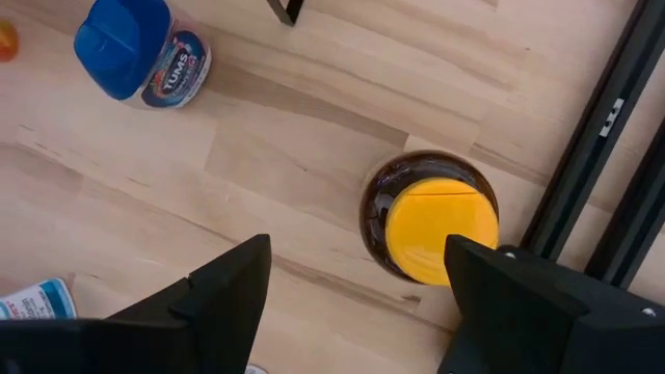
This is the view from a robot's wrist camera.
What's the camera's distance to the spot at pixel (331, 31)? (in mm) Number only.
271

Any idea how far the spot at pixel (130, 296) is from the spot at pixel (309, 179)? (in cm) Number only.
20.2

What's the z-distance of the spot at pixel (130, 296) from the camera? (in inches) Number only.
12.3

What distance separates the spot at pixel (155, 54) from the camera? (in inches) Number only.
8.4

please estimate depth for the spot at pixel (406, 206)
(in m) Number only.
0.146

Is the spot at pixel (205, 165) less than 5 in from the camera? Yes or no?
no

